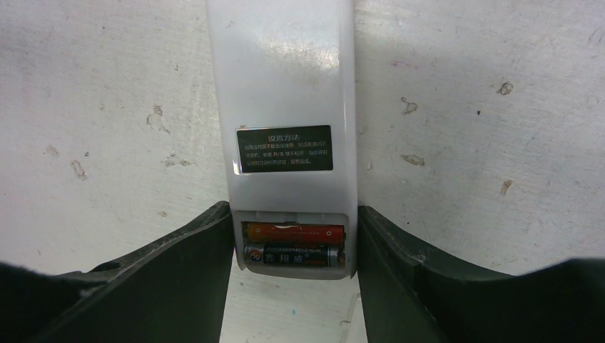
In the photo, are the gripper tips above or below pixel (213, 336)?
above

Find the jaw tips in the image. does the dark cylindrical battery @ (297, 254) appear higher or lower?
lower

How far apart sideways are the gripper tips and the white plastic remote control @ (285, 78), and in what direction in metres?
left by 0.002 m

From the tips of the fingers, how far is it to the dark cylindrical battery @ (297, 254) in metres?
0.034 m

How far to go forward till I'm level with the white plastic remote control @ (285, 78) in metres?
0.010 m

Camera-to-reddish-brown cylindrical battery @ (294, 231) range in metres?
0.118 m

